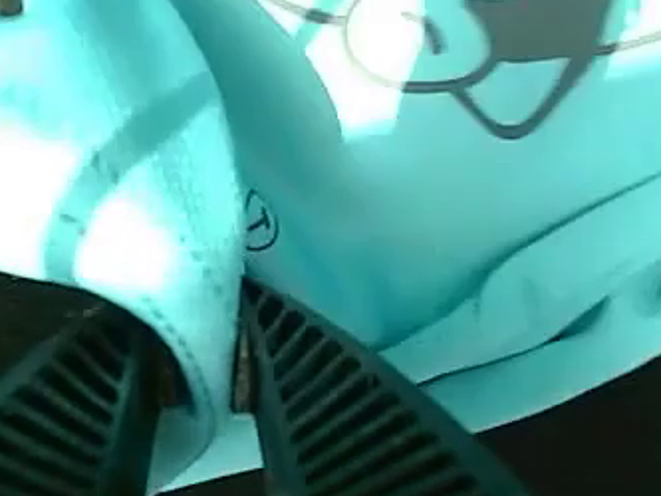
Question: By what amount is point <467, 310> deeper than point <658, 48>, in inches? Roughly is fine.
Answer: 1 in

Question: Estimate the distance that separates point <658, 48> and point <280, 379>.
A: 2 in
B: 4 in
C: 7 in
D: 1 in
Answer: B

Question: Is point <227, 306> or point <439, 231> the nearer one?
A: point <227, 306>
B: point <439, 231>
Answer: A

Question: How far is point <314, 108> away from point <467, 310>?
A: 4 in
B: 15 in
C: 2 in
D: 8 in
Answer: C

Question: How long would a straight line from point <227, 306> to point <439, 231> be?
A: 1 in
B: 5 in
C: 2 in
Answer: C

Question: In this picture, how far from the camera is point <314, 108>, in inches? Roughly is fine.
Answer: 6 in

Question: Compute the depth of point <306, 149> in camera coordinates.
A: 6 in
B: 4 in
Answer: A

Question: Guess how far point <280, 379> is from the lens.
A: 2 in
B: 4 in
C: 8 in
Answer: B

